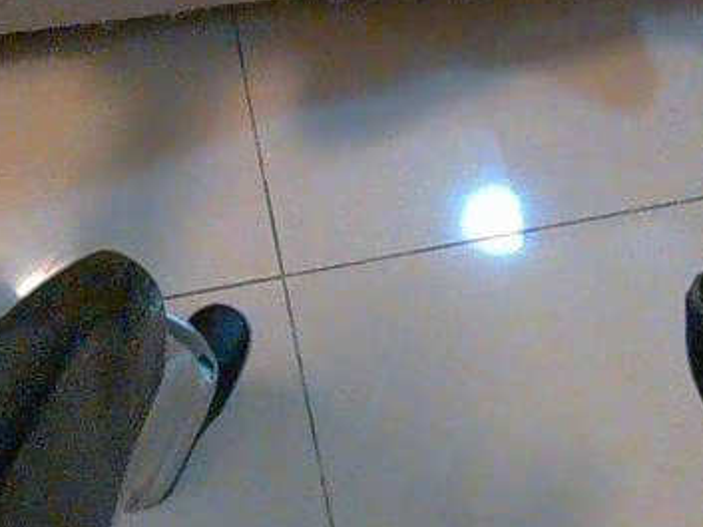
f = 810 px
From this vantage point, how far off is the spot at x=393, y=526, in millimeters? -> roughly 711 mm
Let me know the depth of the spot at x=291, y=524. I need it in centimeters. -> roughly 70 cm
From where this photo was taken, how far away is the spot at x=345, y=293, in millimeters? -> roughly 730 mm
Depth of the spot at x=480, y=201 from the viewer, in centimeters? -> roughly 76 cm
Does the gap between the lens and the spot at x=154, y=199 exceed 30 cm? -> yes
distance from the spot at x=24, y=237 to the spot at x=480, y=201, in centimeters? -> roughly 41 cm
